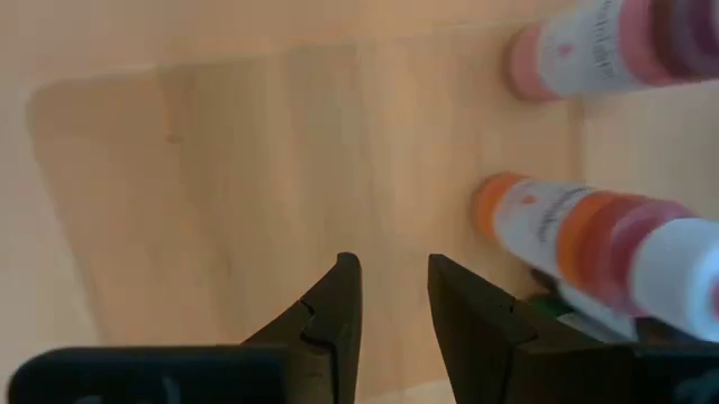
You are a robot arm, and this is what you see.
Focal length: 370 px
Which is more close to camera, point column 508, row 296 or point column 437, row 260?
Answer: point column 508, row 296
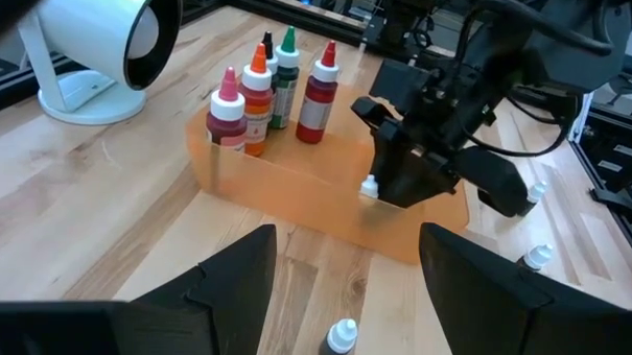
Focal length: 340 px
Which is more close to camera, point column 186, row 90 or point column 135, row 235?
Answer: point column 135, row 235
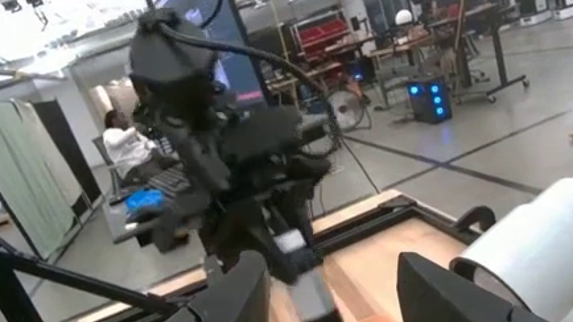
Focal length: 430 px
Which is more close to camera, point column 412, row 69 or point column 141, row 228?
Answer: point column 141, row 228
